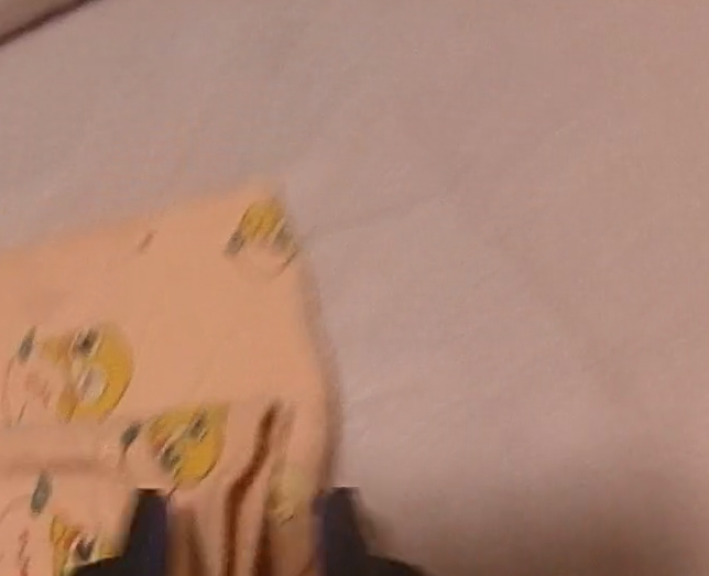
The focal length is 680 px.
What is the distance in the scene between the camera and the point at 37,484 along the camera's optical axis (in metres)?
0.148

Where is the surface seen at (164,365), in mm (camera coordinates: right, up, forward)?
(-49, -20, 171)

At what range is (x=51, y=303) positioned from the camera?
0.195 m

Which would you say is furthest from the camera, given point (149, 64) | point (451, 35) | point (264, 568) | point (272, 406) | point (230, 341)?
point (149, 64)

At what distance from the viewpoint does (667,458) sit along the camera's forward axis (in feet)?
0.447

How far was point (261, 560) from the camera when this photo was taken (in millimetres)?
128

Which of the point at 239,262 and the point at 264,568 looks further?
the point at 239,262

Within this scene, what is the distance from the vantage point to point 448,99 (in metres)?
0.230

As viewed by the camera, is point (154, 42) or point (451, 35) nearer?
point (451, 35)

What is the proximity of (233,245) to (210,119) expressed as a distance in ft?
0.268

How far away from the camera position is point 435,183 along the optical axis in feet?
0.673

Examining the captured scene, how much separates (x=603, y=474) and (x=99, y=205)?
191 mm

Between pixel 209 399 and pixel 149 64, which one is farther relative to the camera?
pixel 149 64

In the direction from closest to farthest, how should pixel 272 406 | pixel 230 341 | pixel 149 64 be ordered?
pixel 272 406, pixel 230 341, pixel 149 64

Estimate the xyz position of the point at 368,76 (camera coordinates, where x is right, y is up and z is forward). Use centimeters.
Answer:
(0.7, 8.0, 24.9)

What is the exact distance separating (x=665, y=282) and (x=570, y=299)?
0.027m

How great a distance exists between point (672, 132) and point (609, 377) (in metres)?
0.093

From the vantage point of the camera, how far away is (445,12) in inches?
10.56

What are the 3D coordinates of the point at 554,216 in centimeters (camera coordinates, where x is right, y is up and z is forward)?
(5.7, 2.0, 18.6)

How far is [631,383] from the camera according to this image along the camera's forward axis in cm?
15.0

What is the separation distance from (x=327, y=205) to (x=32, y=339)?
99 millimetres

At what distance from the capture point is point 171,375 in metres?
0.169

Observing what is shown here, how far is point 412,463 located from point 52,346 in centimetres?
10.9
